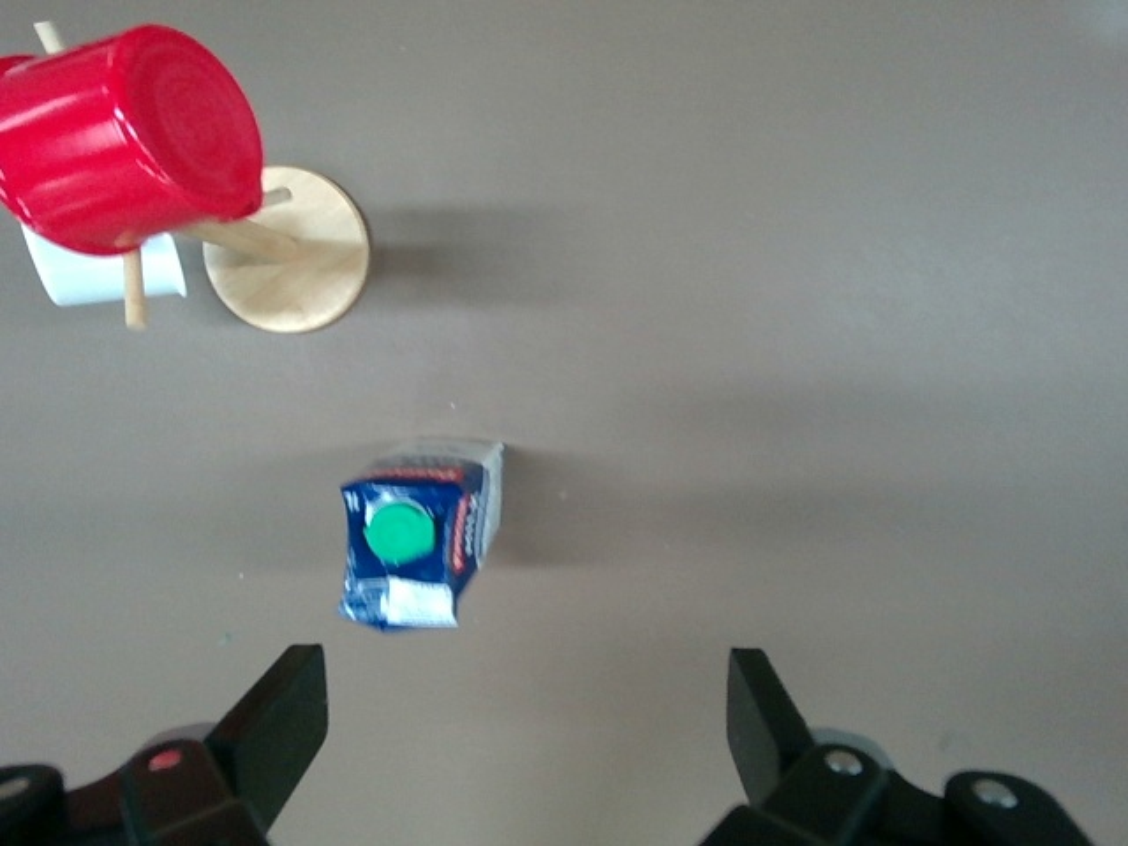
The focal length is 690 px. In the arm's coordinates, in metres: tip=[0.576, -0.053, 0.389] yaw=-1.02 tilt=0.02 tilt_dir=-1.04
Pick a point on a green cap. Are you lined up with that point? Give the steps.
Green cap: pixel (400, 529)
Going straight down, the gripper lands at: (549, 464)
Gap right in the picture: about -0.075 m
Gap up in the picture: about -0.006 m
Picture right, in the arm's axes = (cos(yaw), sin(yaw)) = (cos(-1.02), sin(-1.02)) = (0.523, -0.852)
Picture up, in the arm's axes = (-sin(yaw), cos(yaw)) = (0.852, 0.523)
Move = gap right * picture right + gap up * picture up = -0.075 * (0.523, -0.852) + (-0.006) * (0.852, 0.523) = (-0.044, 0.061) m
New position = tip + move = (0.576, -0.053) + (-0.044, 0.061) = (0.532, 0.008) m
Distance to move = sqrt((-0.044)^2 + 0.061^2) = 0.075 m
Lined up (within 0.02 m)? 0.075 >= 0.02, so no
